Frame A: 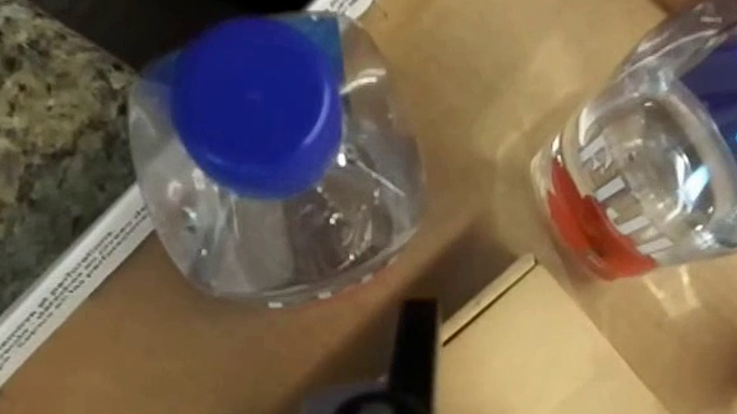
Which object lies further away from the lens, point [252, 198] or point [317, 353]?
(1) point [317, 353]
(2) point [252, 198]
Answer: 1
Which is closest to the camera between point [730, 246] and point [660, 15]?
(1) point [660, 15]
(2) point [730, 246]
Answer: 2
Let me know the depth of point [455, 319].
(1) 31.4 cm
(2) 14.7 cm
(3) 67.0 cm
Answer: 1
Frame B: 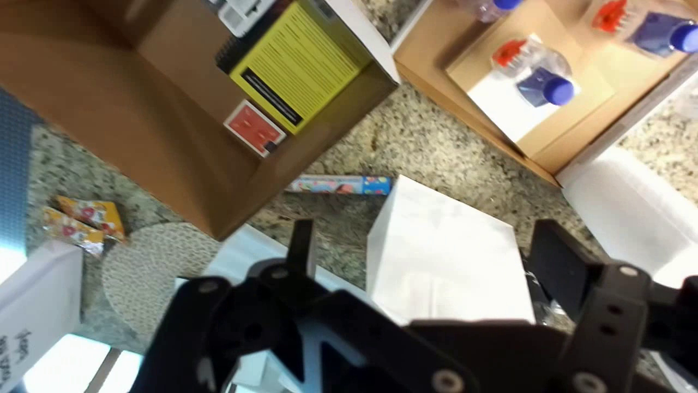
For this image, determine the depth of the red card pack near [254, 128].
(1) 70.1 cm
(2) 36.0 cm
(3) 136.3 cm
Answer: 1
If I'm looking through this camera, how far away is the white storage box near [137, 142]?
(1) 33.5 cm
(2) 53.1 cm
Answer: 2
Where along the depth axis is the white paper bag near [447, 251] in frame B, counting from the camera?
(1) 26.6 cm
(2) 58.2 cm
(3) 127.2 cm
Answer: 2
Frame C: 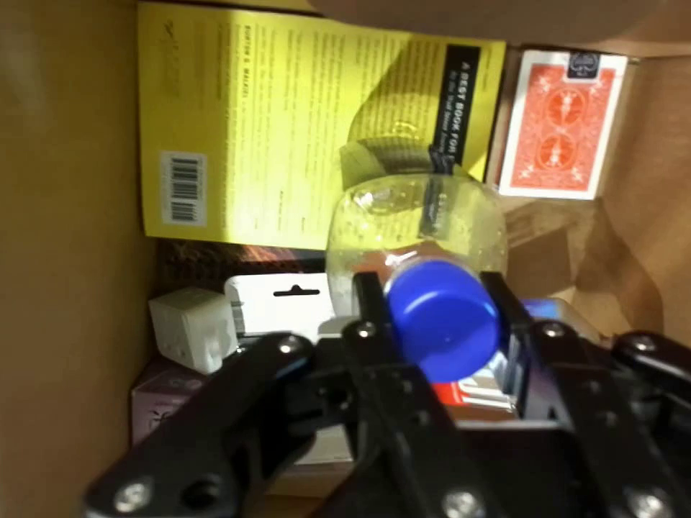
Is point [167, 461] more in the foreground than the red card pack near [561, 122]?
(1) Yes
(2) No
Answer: 1
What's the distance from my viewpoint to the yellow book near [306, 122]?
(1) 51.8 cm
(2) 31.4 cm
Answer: 2
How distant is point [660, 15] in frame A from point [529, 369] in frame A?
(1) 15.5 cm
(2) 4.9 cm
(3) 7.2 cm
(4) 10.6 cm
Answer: 1
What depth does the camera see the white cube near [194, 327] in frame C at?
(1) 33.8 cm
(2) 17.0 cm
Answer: 1
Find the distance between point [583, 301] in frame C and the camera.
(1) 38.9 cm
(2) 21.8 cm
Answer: 1
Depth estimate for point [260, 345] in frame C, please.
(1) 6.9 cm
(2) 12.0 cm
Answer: 2
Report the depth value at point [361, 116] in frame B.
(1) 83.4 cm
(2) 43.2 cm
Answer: 2
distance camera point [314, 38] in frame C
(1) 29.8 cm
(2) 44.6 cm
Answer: 1
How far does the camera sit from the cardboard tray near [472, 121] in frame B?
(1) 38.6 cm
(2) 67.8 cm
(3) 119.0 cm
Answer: 2
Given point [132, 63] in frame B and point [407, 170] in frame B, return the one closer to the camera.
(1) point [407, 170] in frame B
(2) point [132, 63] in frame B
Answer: 2
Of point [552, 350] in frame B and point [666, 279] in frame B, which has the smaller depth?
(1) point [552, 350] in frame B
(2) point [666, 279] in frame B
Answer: 1
